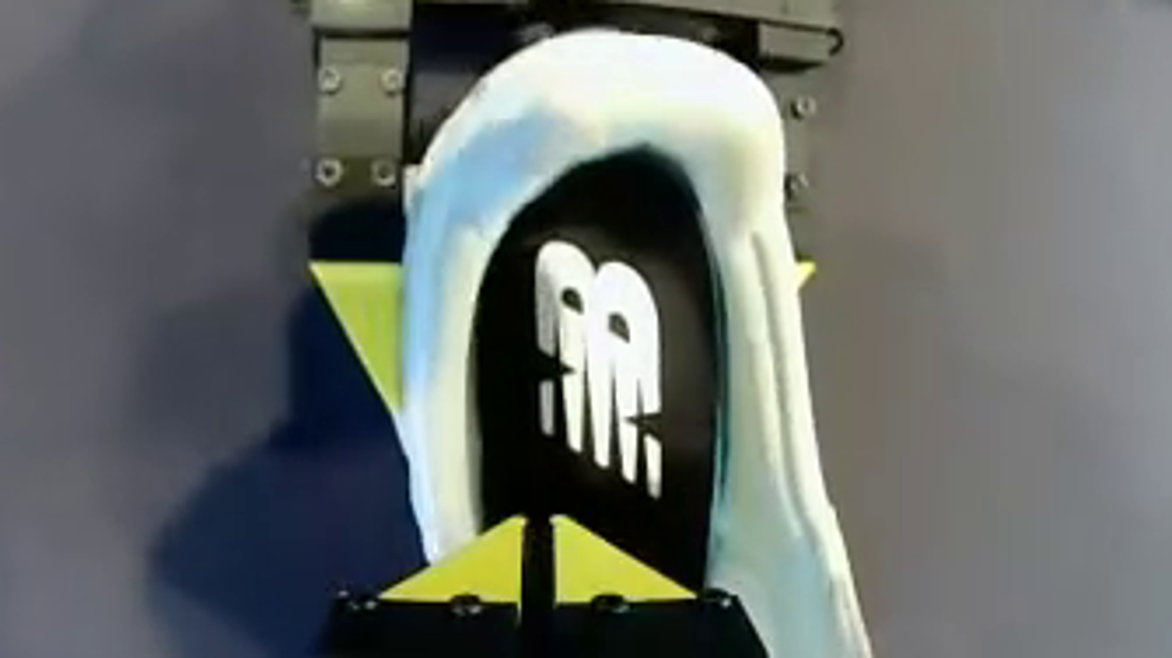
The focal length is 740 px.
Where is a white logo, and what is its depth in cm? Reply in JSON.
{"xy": [599, 309], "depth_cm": 16.8}
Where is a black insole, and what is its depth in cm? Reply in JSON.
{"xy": [599, 390], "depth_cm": 16.8}
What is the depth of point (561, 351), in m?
0.169
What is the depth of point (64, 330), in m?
0.188
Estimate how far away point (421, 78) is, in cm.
20.6
